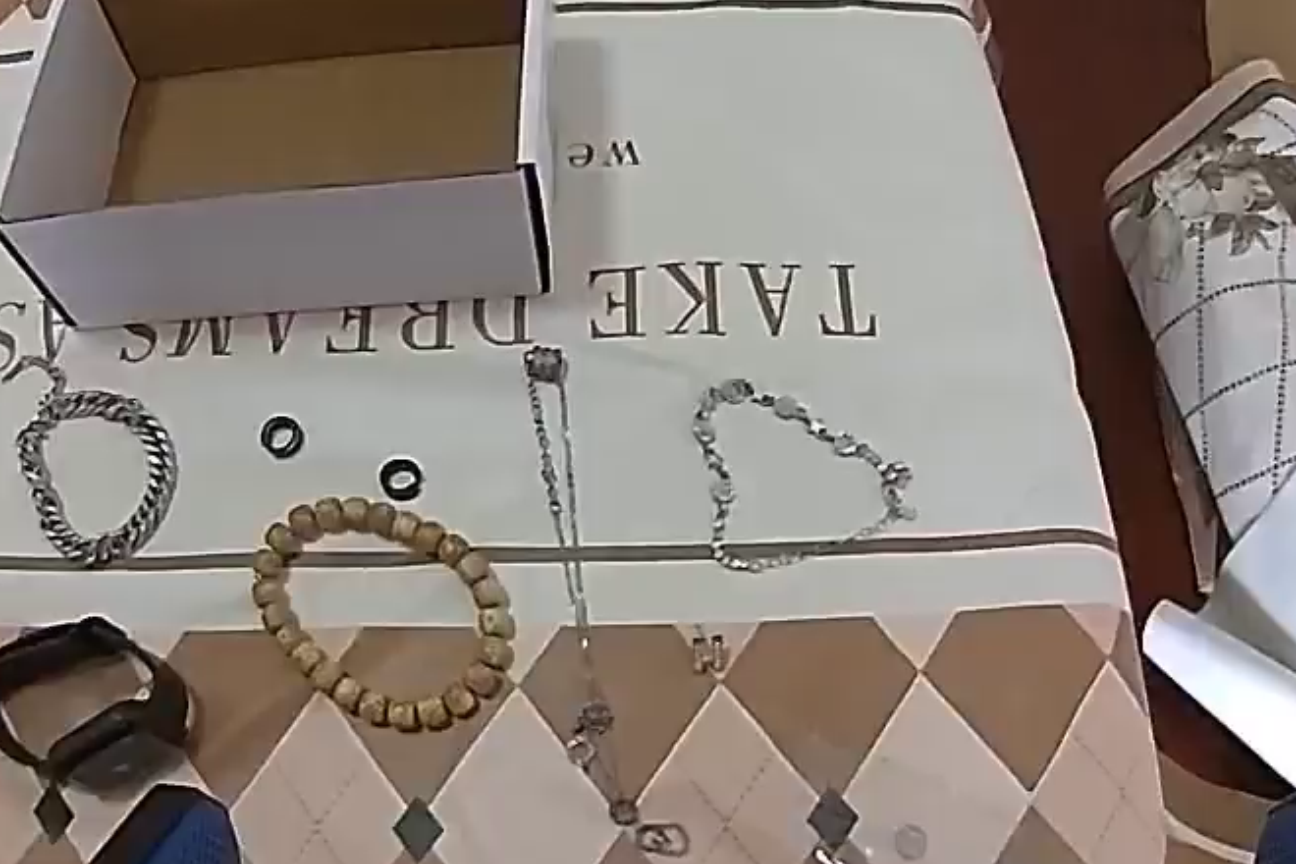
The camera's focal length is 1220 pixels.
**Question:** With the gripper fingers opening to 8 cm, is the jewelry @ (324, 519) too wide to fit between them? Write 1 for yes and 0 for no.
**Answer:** 0

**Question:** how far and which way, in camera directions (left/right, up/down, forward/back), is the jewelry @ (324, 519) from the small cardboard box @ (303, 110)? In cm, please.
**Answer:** right: 3.8 cm, then down: 15.0 cm, then back: 6.6 cm

